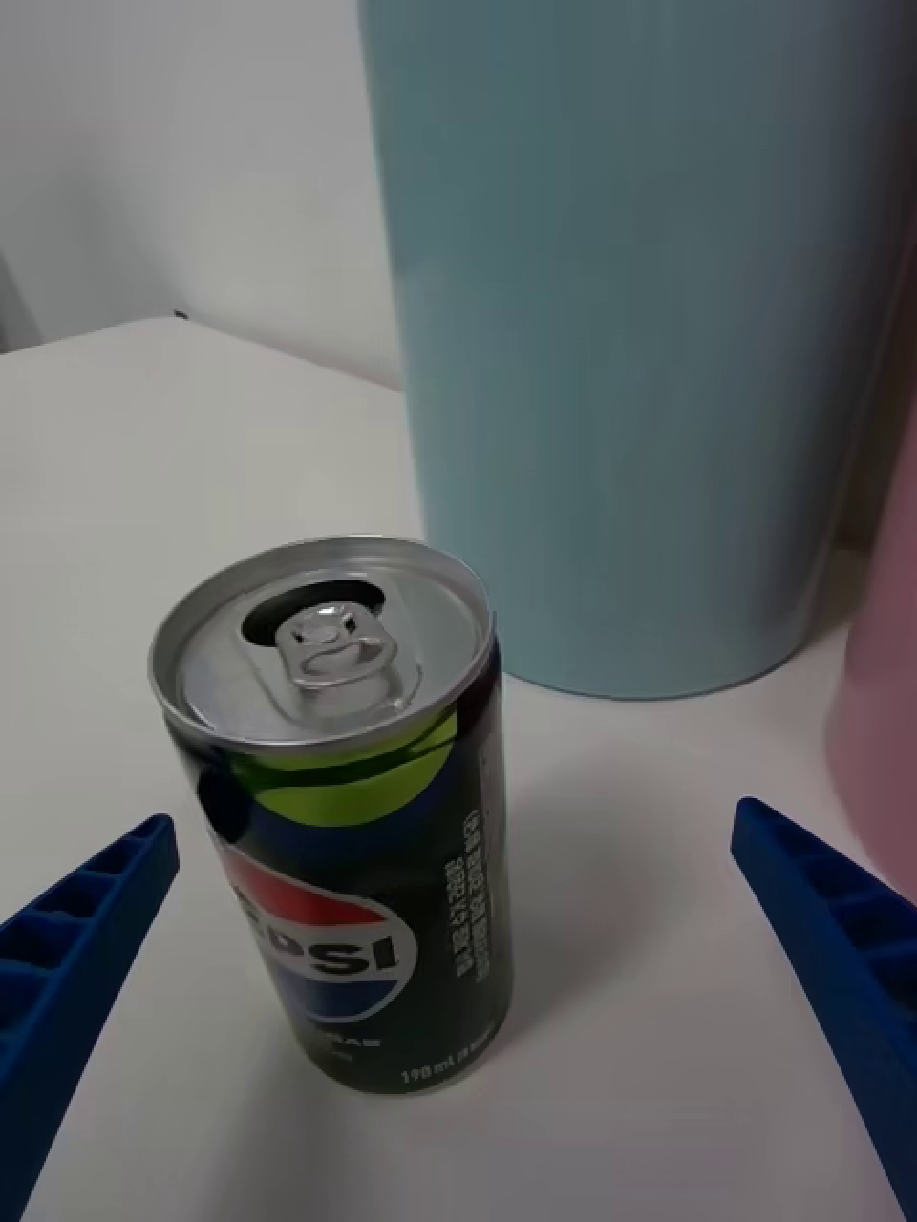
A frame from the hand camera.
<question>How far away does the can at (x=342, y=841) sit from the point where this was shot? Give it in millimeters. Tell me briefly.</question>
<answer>From the viewpoint of this photo, the can at (x=342, y=841) is 104 mm away.</answer>
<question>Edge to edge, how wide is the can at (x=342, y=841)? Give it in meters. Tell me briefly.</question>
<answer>In reality, the can at (x=342, y=841) is 0.048 m wide.</answer>
